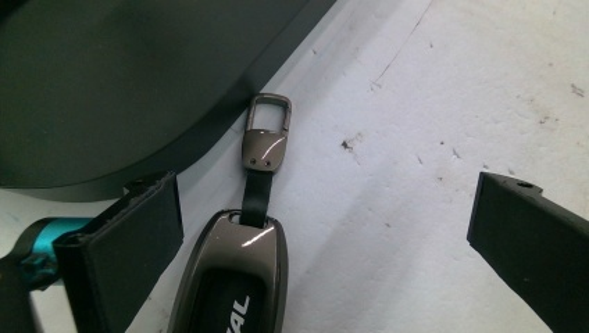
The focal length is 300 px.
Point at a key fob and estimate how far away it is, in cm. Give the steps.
Location: (232, 292)
Endpoints: (185, 271), (286, 271)
Size in pixels = 286 − 185 = 101 px
Physical size ≈ 3.9 cm
Depth = focal length × physical size ÷ size in pixels = 300 × 3.9 ÷ 101 = 11.6 cm
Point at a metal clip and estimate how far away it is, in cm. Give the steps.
Location: (264, 142)
Endpoints: (246, 129), (287, 136)
Size in pixels = √((287 − 246)² + (136 − 129)²) = 42 px
Physical size ≈ 2.0 cm
Depth = focal length × physical size ÷ size in pixels = 300 × 2.0 ÷ 42 = 14.3 cm
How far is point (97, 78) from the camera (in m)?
0.152
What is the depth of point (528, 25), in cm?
18.9
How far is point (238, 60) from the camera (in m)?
0.161
